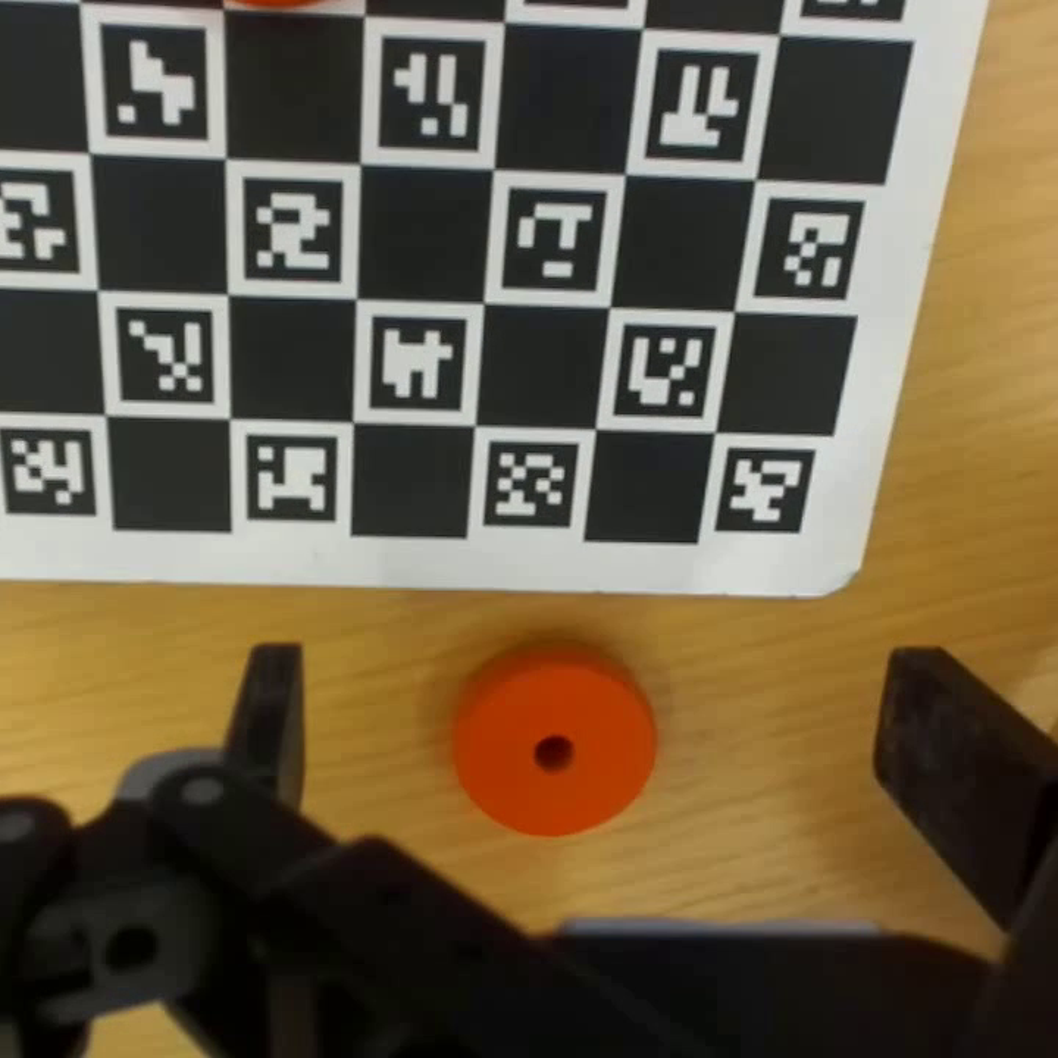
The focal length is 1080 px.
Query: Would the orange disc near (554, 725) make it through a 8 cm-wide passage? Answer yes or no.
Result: Yes.
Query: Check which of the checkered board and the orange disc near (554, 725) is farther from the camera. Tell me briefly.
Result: The orange disc is more distant.
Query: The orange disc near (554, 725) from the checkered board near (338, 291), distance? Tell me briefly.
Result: ~8.5 cm
